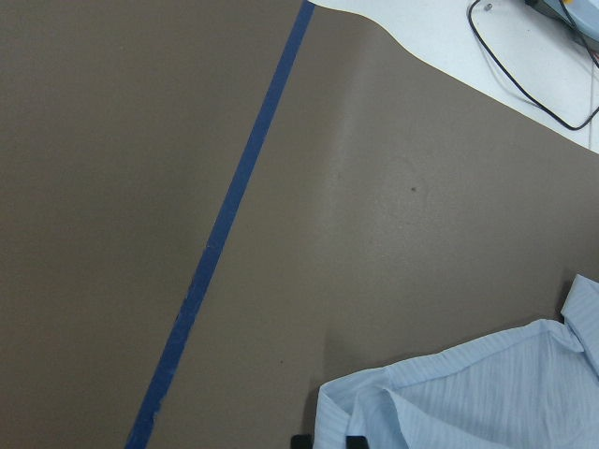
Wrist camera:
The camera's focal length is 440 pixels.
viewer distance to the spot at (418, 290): 30.1 centimeters.
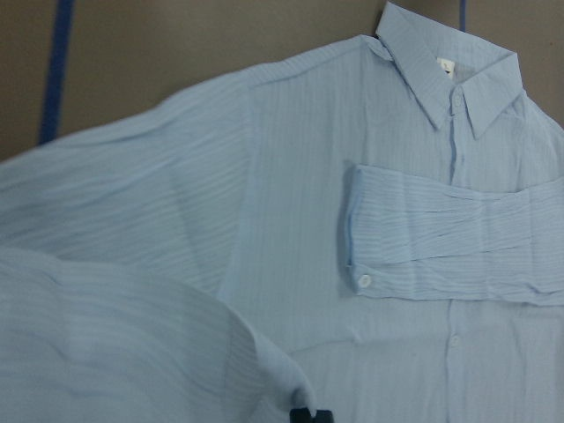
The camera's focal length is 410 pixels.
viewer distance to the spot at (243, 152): 32.4 centimeters.
